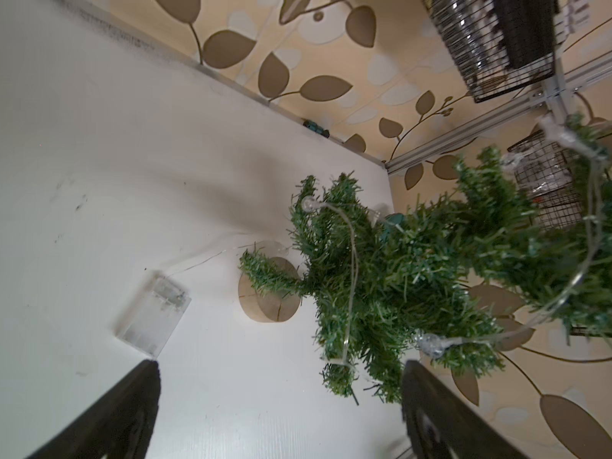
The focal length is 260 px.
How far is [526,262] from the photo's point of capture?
18.0cm

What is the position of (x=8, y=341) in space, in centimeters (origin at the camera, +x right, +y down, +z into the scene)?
(-28.5, 10.1, 21.7)

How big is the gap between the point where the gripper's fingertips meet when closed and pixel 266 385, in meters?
0.35

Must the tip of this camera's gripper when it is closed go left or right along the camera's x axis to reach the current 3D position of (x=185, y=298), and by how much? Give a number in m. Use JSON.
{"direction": "left", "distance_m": 0.157}

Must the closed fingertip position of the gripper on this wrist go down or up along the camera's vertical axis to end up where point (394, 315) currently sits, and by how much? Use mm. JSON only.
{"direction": "down", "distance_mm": 27}

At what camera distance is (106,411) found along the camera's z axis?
0.06 meters

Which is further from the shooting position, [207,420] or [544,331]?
[544,331]

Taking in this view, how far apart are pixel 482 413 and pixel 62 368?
0.88 m

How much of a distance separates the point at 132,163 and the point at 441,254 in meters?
0.38

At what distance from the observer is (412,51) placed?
1.704 feet

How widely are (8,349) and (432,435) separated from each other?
1.152ft

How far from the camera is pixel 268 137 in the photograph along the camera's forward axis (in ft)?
1.74

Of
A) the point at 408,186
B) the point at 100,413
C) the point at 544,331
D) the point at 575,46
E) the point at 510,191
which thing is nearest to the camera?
the point at 100,413

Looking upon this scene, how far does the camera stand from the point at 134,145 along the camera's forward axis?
13.31 inches

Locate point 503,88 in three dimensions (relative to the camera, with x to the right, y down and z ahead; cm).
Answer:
(27.8, -18.8, 39.4)

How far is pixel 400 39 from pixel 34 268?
0.64 metres

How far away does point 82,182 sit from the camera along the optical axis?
0.29 metres

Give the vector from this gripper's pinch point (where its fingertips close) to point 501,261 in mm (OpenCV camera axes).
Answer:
(138, -31, 88)

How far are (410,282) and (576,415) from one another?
675mm

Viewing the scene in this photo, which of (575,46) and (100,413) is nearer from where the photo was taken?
(100,413)

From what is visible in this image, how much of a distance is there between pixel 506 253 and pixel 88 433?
218 millimetres

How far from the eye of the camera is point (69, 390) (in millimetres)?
239

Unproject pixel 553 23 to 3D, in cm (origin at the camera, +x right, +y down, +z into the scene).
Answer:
(26.9, -21.1, 30.8)

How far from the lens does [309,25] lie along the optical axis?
44.1cm

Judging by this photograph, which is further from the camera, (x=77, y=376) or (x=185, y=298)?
(x=185, y=298)

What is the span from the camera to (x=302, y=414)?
0.43 metres

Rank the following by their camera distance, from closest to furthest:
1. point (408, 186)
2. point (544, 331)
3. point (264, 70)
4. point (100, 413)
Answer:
1. point (100, 413)
2. point (264, 70)
3. point (544, 331)
4. point (408, 186)
